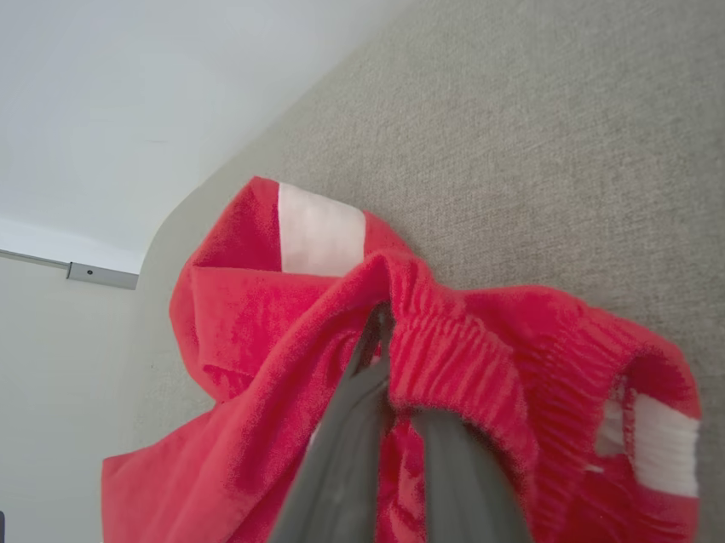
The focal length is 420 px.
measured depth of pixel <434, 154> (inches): 5.3
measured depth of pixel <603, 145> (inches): 3.9
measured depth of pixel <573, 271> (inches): 3.9
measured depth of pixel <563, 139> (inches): 4.2
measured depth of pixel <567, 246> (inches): 4.0
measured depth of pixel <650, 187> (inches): 3.6
